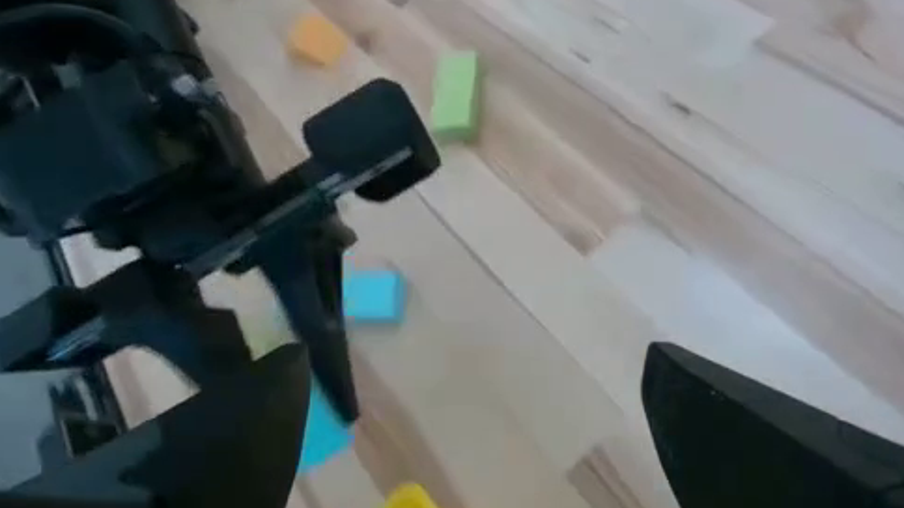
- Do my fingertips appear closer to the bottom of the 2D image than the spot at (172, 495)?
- Nope.
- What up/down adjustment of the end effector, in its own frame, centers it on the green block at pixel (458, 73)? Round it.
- Go 3 centimeters up.
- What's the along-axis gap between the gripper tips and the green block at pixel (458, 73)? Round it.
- 35 centimeters ahead.
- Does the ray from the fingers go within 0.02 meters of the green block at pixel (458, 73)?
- Nope
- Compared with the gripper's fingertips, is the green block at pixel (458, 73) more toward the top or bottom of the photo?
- The green block at pixel (458, 73) is closer to the top edge than the gripper's fingertips.
